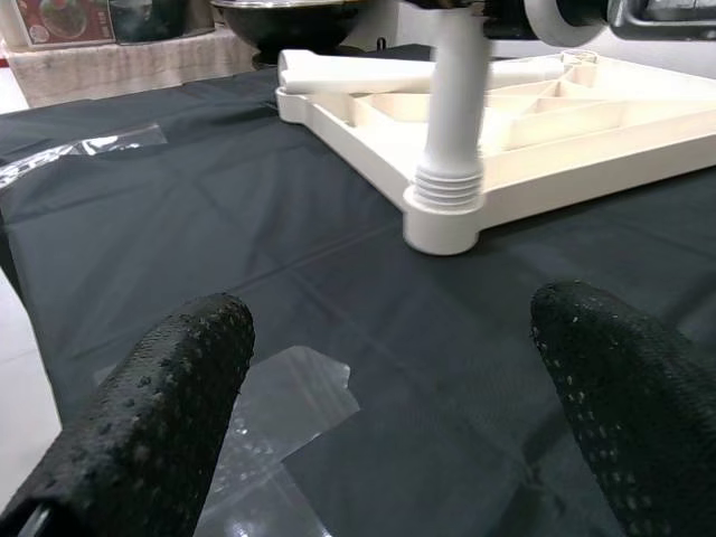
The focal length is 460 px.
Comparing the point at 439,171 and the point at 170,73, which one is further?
the point at 170,73

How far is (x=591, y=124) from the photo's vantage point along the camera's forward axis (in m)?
0.44

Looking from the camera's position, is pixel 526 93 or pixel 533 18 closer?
pixel 533 18

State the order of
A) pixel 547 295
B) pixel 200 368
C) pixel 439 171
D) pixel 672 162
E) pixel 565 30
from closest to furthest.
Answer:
pixel 200 368
pixel 547 295
pixel 565 30
pixel 439 171
pixel 672 162

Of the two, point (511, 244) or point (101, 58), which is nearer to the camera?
point (511, 244)

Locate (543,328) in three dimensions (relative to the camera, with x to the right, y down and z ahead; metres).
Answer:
(0.038, 0.012, 0.095)

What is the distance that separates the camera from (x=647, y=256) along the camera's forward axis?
0.30 m

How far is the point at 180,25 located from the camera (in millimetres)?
958

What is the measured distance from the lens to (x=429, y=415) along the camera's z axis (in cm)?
20.6

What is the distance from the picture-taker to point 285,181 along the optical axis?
393 millimetres

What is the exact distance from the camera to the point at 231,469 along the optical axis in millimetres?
189

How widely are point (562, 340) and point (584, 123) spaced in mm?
425

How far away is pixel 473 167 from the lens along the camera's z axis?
0.28 metres

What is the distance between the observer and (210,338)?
7.9cm

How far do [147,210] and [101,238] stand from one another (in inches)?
1.76

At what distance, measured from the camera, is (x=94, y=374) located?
221mm

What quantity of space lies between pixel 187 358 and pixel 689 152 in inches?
17.27

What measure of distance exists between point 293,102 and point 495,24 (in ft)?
0.96

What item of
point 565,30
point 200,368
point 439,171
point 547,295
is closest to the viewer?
point 200,368

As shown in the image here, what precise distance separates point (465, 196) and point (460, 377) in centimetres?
11.6

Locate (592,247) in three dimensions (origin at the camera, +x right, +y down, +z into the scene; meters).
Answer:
(0.159, -0.015, 0.309)

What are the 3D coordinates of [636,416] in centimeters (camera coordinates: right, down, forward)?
(4.1, 2.2, 6.7)

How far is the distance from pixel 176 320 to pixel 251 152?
0.39 m
